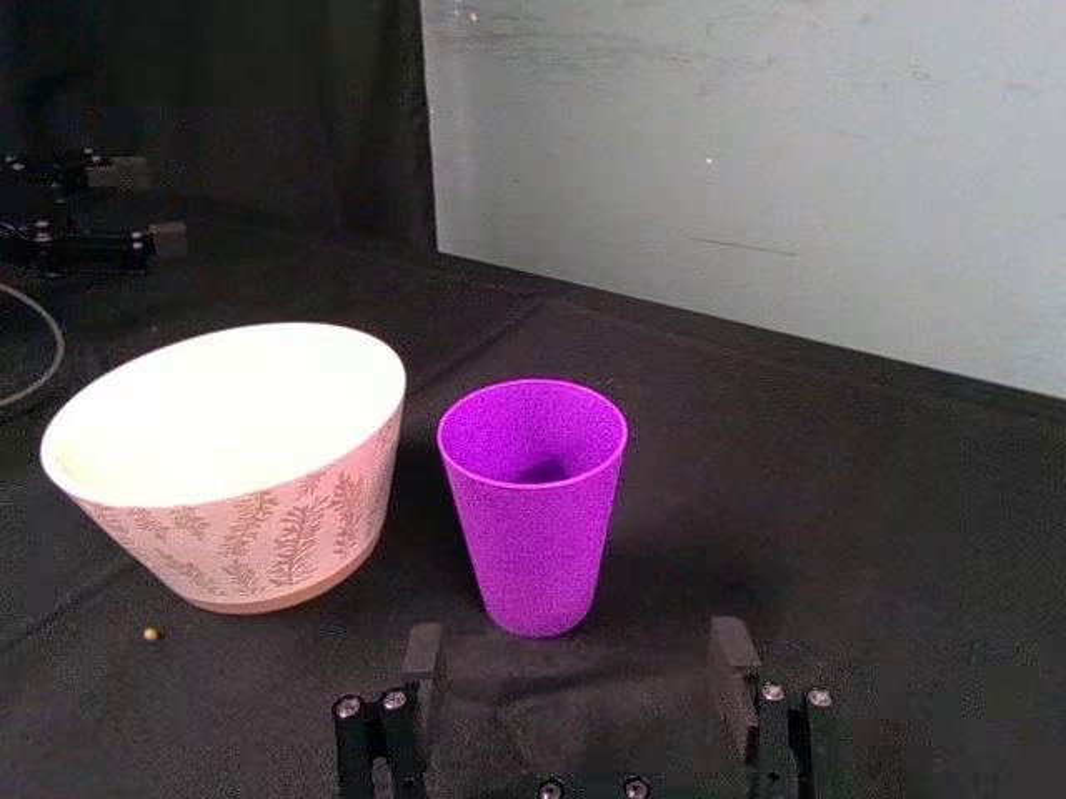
[request] nearer the camera? the bowl or the small bright purple plastic cup
[reply] The small bright purple plastic cup
[request] How wide is the small bright purple plastic cup, for grasping purposes (centimetres)?
[reply] Roughly 5.3 cm
[request] Along its longest axis, how long is the small bright purple plastic cup (centimetres)?
[reply] Roughly 9.2 cm
